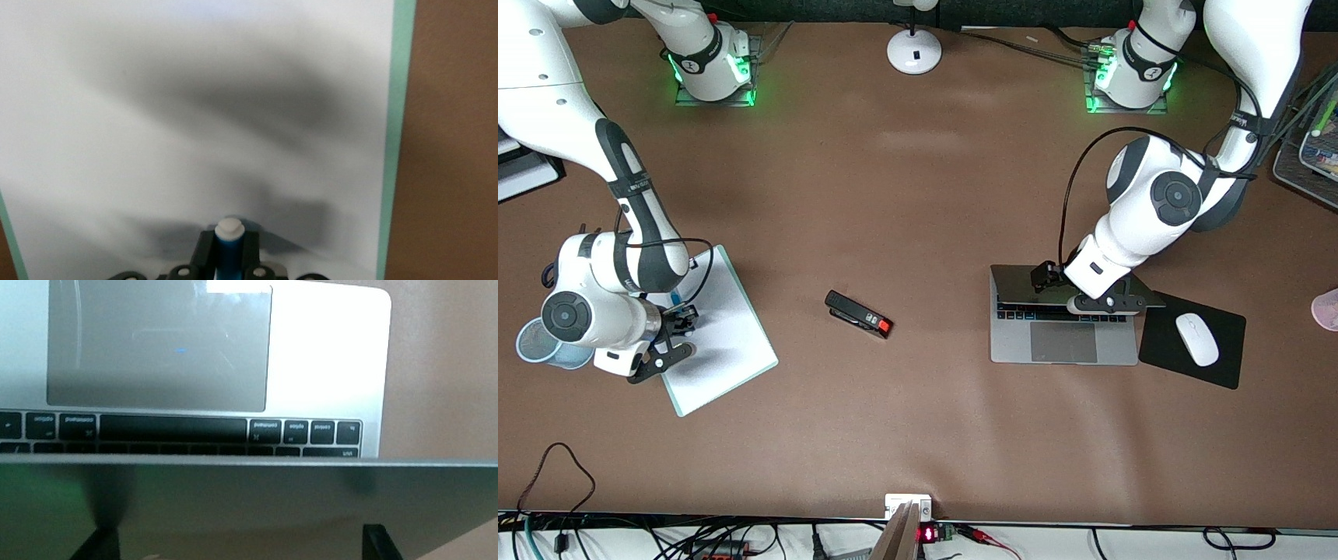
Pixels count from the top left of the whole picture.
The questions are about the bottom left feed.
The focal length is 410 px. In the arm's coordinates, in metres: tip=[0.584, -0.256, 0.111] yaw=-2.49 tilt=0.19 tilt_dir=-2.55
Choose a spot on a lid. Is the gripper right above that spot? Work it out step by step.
Lid: at (245, 520)
Going straight down, the gripper lands at: (242, 532)
Error right in the picture ≈ 0.001 m
Error up in the picture ≈ 0.009 m
Picture right, in the arm's axes = (cos(yaw), sin(yaw)) = (cos(-2.49), sin(-2.49)) = (-0.795, -0.606)
Picture up, in the arm's axes = (-sin(yaw), cos(yaw)) = (0.606, -0.795)
Move = error right × picture right + error up × picture up = 0.001 × (-0.795, -0.606) + 0.009 × (0.606, -0.795) = (0.005, -0.008) m
Goal = tip + move = (0.584, -0.256) + (0.005, -0.008) = (0.589, -0.264) m
Distance to move = √(0.005² + (-0.008)²) = 0.009 m
Lined up (within 0.02 m)? 0.009 < 0.02, so yes
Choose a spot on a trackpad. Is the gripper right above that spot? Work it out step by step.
Trackpad: at (158, 337)
Going straight down, the gripper lands at: (242, 532)
Error right in the picture ≈ -0.037 m
Error up in the picture ≈ 0.080 m
Picture right, in the arm's axes = (cos(yaw), sin(yaw)) = (cos(-2.49), sin(-2.49)) = (-0.795, -0.606)
Picture up, in the arm's axes = (-sin(yaw), cos(yaw)) = (0.606, -0.795)
Move = error right × picture right + error up × picture up = -0.037 × (-0.795, -0.606) + 0.080 × (0.606, -0.795) = (0.078, -0.041) m
Goal = tip + move = (0.584, -0.256) + (0.078, -0.041) = (0.662, -0.297) m
Distance to move = √(0.078² + (-0.041)²) = 0.088 m
Lined up (within 0.02 m)? 0.088 ≥ 0.02, so no
